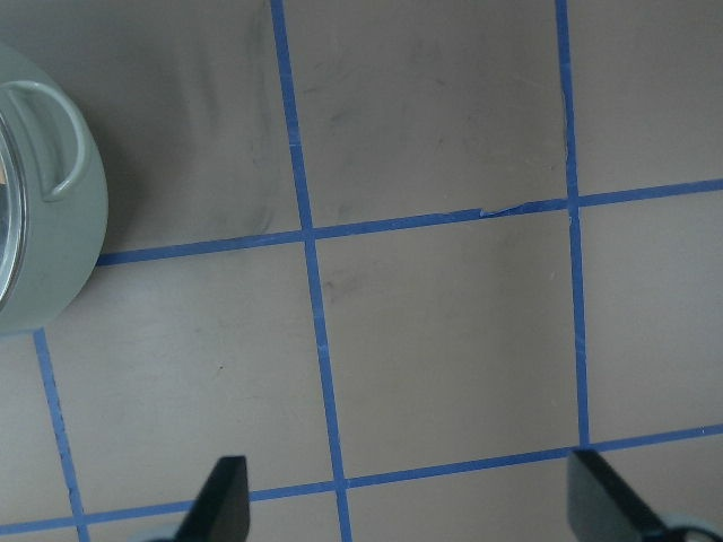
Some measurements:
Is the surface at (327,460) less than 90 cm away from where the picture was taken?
yes

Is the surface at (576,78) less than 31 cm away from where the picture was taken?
no

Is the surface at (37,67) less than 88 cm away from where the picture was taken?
yes

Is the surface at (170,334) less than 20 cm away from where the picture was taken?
no

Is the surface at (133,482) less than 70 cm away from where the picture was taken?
yes

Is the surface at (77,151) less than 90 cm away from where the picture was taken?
yes

